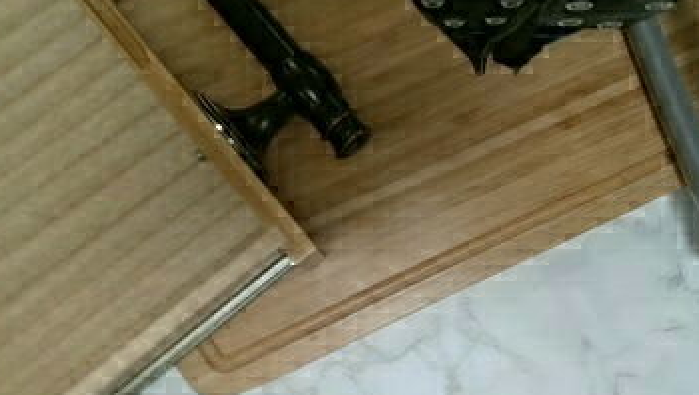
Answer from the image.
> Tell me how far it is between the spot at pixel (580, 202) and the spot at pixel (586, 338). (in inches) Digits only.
3.2
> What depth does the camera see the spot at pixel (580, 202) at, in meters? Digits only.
0.374
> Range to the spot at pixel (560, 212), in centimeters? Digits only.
37.4
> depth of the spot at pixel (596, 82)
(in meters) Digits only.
0.381
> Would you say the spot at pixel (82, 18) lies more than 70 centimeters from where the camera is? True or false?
False
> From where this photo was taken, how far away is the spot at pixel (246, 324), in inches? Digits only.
14.5
